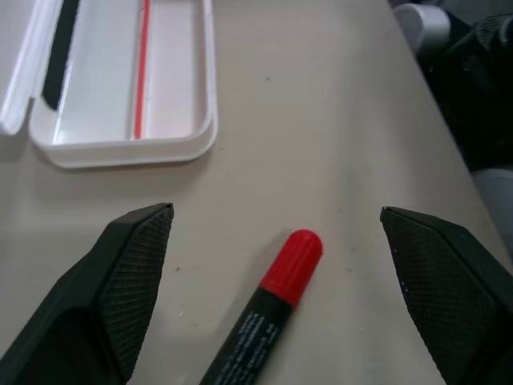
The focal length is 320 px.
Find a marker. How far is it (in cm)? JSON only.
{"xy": [280, 292], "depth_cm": 12.7}
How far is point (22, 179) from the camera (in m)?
0.156
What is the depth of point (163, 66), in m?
0.184
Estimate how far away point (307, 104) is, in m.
0.176
